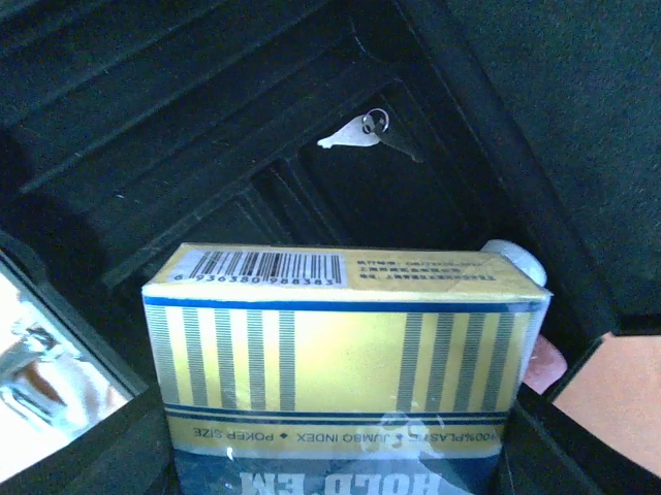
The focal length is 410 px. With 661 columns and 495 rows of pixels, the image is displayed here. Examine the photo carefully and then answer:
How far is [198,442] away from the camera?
0.255 ft

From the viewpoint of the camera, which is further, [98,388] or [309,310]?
[98,388]

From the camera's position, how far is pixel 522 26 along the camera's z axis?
0.585 feet

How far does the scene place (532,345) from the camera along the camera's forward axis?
7.3cm

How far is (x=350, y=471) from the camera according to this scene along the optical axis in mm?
80

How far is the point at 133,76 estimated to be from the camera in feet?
0.566

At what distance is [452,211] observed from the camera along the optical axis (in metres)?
0.233

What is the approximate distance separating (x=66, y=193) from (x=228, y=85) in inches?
3.26

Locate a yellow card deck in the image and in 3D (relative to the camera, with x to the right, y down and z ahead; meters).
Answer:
[341, 352], at (0.002, 0.019, 0.072)

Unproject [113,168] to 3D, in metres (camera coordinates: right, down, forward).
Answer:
(-0.091, -0.033, 0.168)

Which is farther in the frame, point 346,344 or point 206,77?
point 206,77

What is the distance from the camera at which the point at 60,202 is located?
0.160m

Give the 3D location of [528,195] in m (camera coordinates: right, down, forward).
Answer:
(0.104, -0.027, 0.212)

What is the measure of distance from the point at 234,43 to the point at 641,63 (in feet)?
0.568

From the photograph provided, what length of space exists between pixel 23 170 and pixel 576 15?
231mm

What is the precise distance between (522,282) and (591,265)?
0.187 meters

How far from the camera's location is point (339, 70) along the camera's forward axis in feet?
0.665

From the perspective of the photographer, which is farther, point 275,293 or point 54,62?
point 54,62
